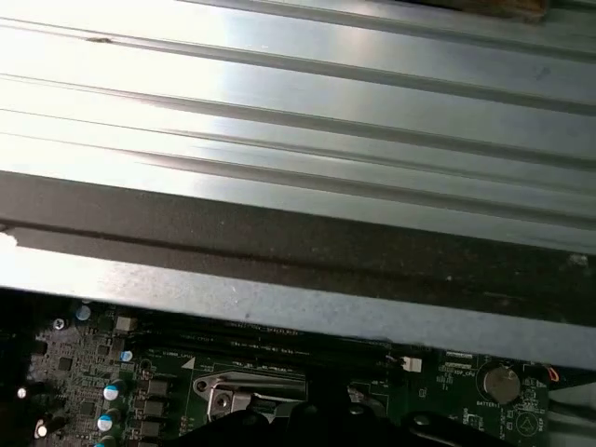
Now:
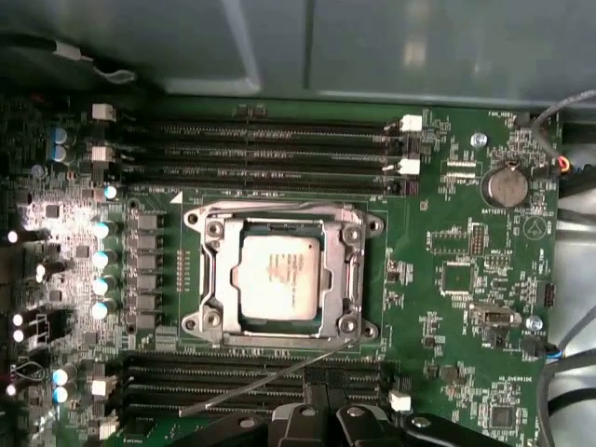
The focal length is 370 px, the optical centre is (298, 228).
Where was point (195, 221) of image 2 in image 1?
[203, 388]
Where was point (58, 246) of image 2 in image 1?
[63, 400]
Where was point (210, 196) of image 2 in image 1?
[221, 364]
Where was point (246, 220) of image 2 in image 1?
[253, 395]
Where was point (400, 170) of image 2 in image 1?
[404, 366]
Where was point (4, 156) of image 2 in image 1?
[29, 306]
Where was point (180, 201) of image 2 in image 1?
[191, 367]
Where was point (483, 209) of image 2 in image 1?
[478, 401]
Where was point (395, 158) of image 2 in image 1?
[398, 348]
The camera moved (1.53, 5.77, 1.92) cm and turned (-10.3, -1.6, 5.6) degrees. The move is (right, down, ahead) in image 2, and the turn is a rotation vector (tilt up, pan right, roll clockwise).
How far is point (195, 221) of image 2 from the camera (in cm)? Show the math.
Same point in image 1: (203, 388)
Lens distortion: small
With the camera's turn undone = (203, 388) rotated by (10.3, 1.6, -5.6) degrees = (231, 321)
Shift in y = 321 - 221 = 100 px
Pixels from centre = 321 - 228 = 93 px
Depth = (focal length × move down - pixels from centre × move ahead) / shift = (370 × 5.77 - 93 × 1.92) / 100 = (2134.9 - 178.56) / 100 = 1956.34 / 100 = 19.6 cm
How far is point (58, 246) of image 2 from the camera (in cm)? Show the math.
Same point in image 1: (63, 400)
Lens distortion: small
With the camera's turn undone = (63, 400) rotated by (10.3, 1.6, -5.6) degrees = (105, 342)
Shift in y = 342 - 246 = 96 px
Pixels from centre = 342 - 228 = 114 px
Depth = (focal length × move down - pixels from centre × move ahead) / shift = (370 × 5.77 - 114 × 1.92) / 96 = (2134.9 - 218.88) / 96 = 1916.02 / 96 = 20.0 cm
